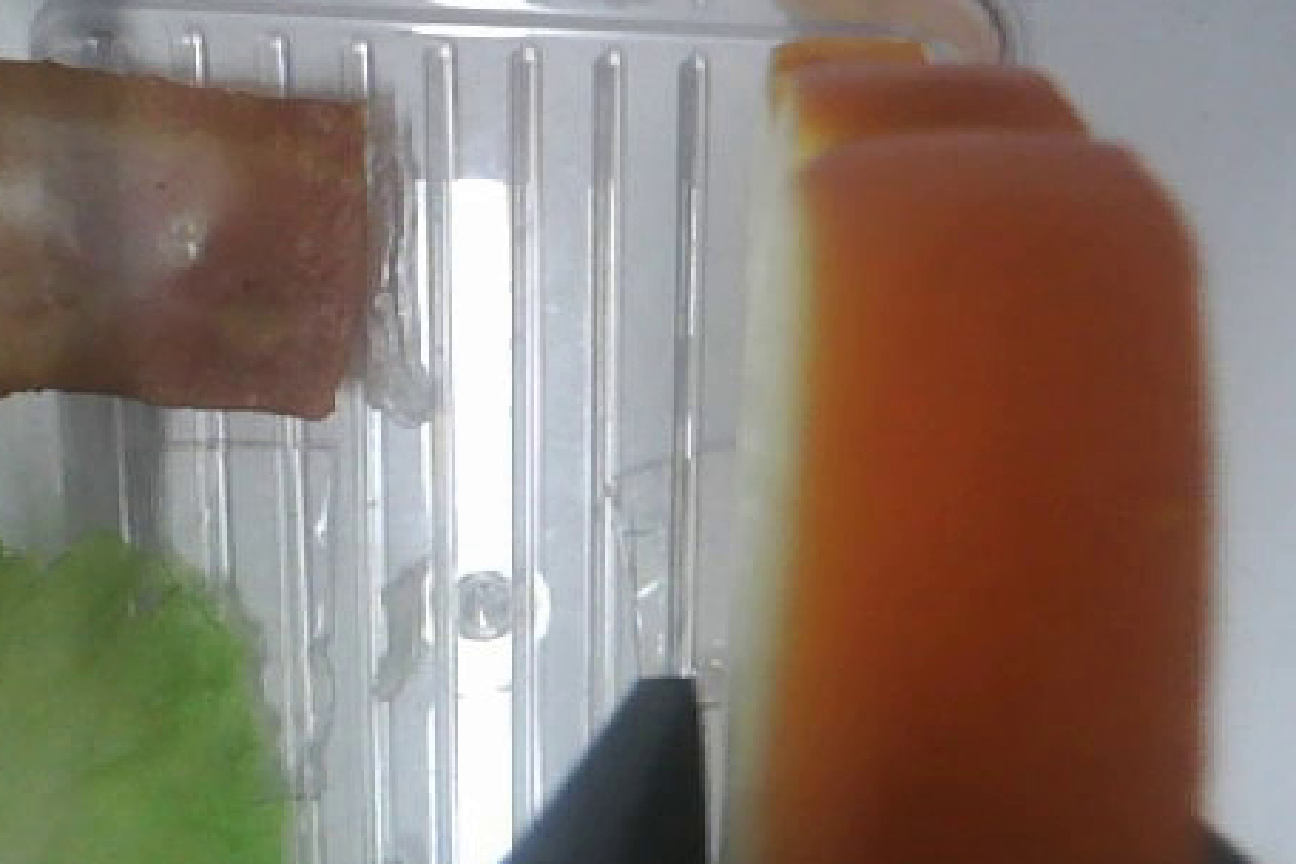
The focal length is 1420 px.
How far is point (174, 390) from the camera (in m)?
0.195
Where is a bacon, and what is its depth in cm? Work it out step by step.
Position in the image: (154, 240)
Endpoints: (144, 78), (144, 399)
Size in the image = 399 - 78 = 321 px
Physical size ≈ 4.3 cm
Distance from the camera = focal length * physical size / size in the image = 1420 * 4.3 / 321 = 19.0 cm
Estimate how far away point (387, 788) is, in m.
0.214
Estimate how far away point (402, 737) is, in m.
0.212
